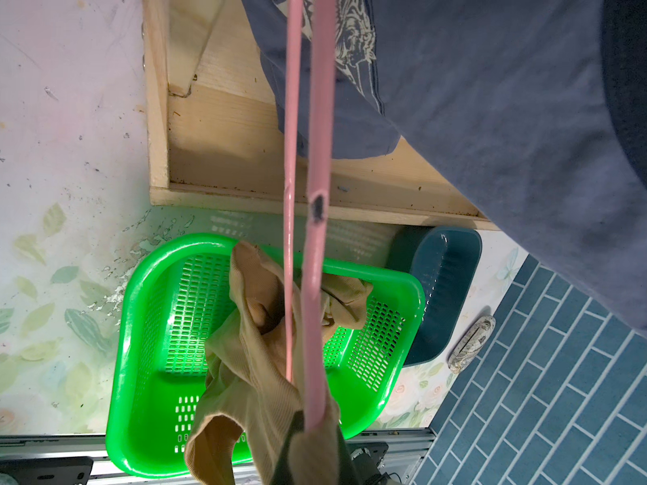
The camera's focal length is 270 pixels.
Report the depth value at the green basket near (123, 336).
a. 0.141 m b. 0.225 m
b. 0.225 m
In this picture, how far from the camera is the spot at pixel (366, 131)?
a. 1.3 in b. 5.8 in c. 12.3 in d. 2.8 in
c. 12.3 in
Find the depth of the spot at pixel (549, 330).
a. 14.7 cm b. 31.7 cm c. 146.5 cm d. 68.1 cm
d. 68.1 cm
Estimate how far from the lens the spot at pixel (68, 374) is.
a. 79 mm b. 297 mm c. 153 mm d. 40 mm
b. 297 mm
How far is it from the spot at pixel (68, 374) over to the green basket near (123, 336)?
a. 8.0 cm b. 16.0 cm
b. 16.0 cm
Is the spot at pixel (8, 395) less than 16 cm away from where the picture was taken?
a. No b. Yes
a. No
